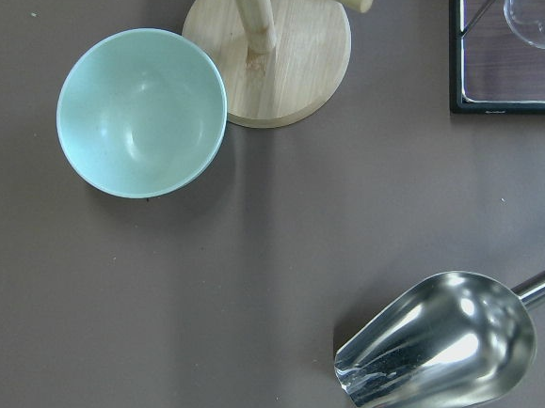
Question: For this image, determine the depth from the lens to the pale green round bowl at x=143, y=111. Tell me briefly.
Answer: 37.9 centimeters from the camera.

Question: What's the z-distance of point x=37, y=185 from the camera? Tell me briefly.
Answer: Somewhere near 39.2 centimeters.

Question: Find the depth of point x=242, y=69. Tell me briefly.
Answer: That's 37.7 centimeters.

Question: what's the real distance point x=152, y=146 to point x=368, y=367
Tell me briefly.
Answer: About 25.5 centimeters.

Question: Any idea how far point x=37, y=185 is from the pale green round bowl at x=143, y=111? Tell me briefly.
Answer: About 12.0 centimeters.

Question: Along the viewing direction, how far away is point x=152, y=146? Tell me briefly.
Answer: Around 37.7 centimeters.

